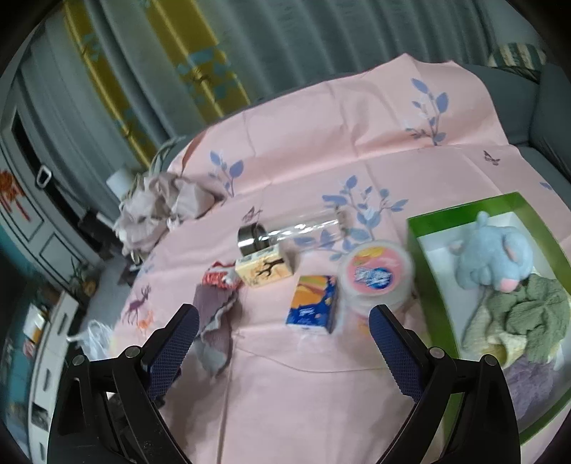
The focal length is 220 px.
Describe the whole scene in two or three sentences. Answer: A pink sheet with blue leafy sprigs covers a bed, and a few small items, including a cream box, a clear cylinder with a dark end and a blue and orange packet, are spread across it. On the right is a green-rimmed bin with a pale inside, holding bunched blue, green and purple cloths. Two dark gripper fingers come in from the bottom, and a grey wall runs along the back.
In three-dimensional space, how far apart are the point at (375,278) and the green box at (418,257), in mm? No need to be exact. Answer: 87
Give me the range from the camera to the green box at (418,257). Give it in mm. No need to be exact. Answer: 203
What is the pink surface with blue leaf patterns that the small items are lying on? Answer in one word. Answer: Bedsheet
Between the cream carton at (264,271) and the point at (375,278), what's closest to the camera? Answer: point at (375,278)
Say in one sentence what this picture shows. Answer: A gripper's two dark fingers reach over a bed with a pink floral sheet, where several small items lie near a green-rimmed bin holding bunched cloths.
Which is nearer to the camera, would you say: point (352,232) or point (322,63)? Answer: point (352,232)
